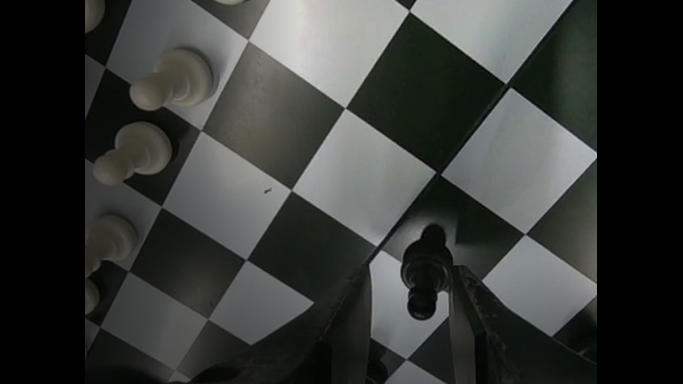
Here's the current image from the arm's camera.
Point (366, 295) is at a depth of 14.2 cm.
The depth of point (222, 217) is 17.4 cm.
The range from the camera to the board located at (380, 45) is 14.1 cm.
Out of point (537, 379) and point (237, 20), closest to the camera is point (537, 379).
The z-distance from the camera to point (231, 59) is 15.2 cm.
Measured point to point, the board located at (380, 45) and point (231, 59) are 4.2 cm apart.
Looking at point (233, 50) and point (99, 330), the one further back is point (99, 330).
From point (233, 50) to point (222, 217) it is 5.3 cm.
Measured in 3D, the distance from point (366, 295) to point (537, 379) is 7.6 cm.
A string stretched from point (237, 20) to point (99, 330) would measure 13.1 cm.
